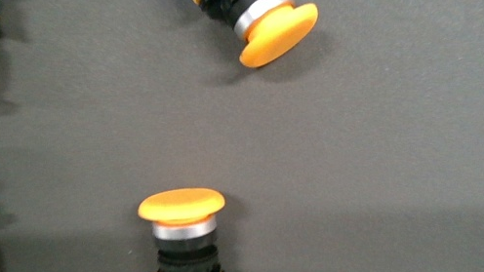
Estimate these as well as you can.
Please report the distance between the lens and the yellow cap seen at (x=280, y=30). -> The yellow cap seen at (x=280, y=30) sits about 15.3 centimeters away.
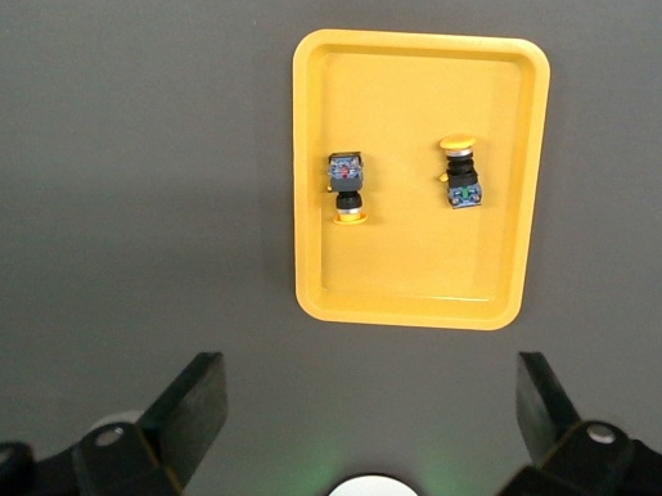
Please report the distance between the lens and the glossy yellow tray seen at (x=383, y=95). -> The glossy yellow tray seen at (x=383, y=95) sits about 54.5 centimeters away.
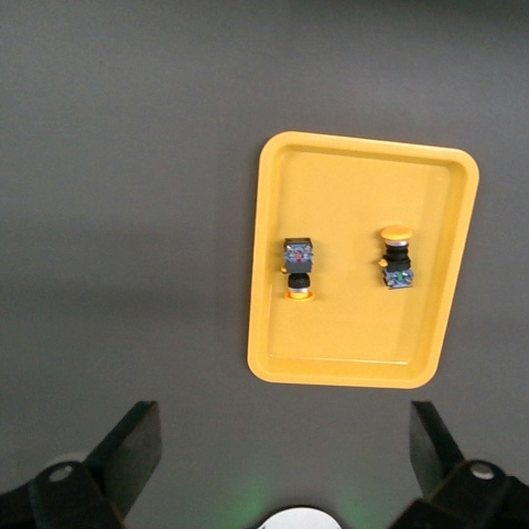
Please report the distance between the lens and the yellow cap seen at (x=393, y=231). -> The yellow cap seen at (x=393, y=231) sits about 53.5 centimeters away.
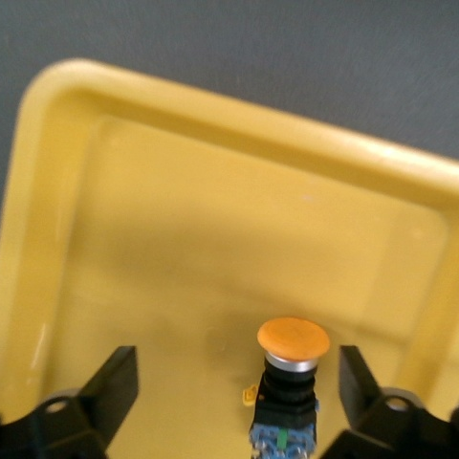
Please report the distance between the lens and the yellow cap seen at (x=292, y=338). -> The yellow cap seen at (x=292, y=338) sits about 19.4 centimeters away.
